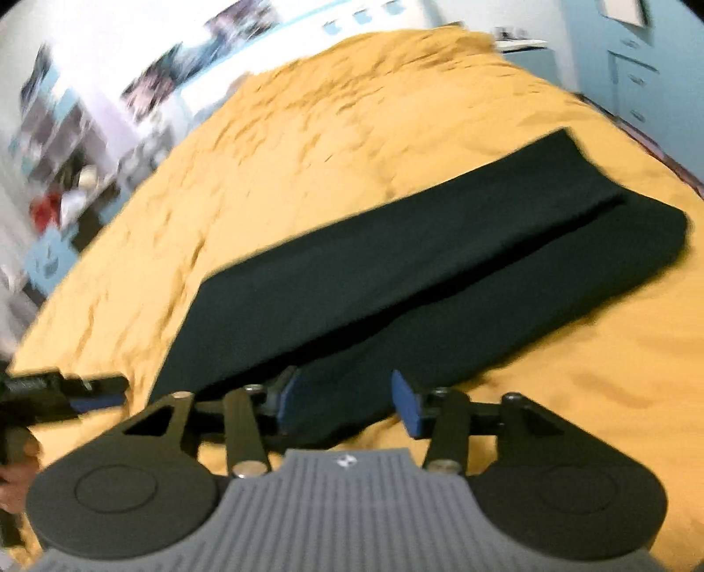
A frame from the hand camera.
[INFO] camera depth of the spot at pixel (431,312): 18.3 centimetres
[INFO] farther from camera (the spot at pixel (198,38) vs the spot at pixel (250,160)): the spot at pixel (198,38)
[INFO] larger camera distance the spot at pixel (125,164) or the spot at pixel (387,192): the spot at pixel (125,164)
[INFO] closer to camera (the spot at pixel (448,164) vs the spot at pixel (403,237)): the spot at pixel (403,237)
